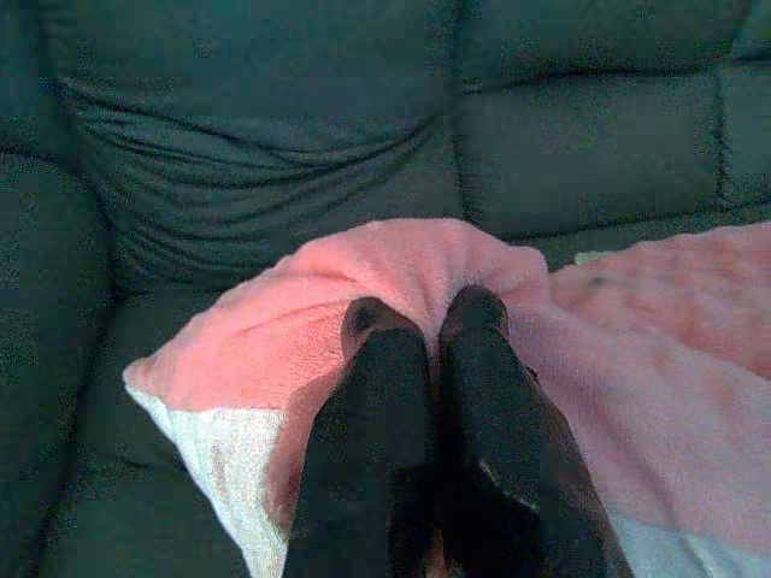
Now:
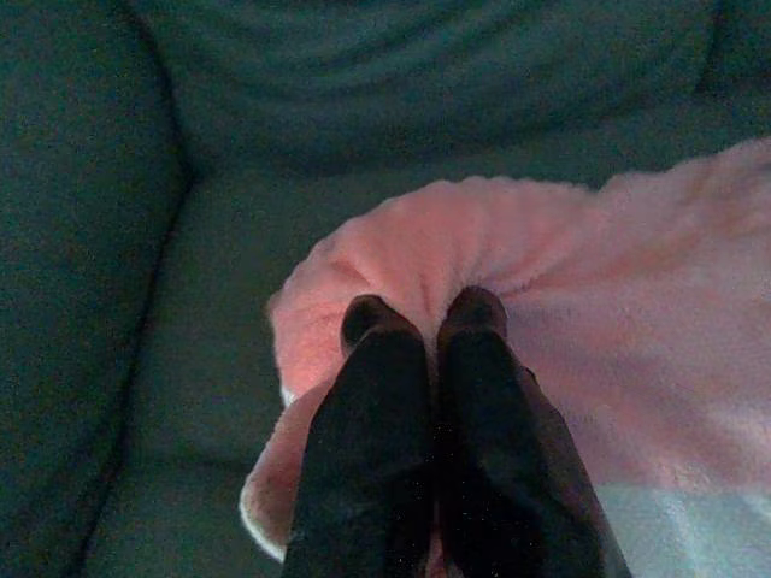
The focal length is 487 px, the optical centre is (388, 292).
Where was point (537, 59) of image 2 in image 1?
[353, 217]
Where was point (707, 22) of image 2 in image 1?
[450, 202]
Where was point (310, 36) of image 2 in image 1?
[212, 198]
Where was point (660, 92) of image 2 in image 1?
hidden
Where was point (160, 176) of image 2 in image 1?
[96, 281]
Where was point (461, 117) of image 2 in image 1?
hidden
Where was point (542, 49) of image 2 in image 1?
[355, 212]
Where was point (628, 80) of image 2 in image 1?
hidden
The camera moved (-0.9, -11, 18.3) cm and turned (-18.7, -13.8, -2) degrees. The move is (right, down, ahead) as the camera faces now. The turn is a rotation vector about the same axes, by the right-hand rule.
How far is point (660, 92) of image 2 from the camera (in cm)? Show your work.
Match in image 1: hidden, so can't triangulate
Estimated depth ≈ 40.3 cm
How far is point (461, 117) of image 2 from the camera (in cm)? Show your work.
Match in image 1: hidden, so can't triangulate
Estimated depth ≈ 38.1 cm
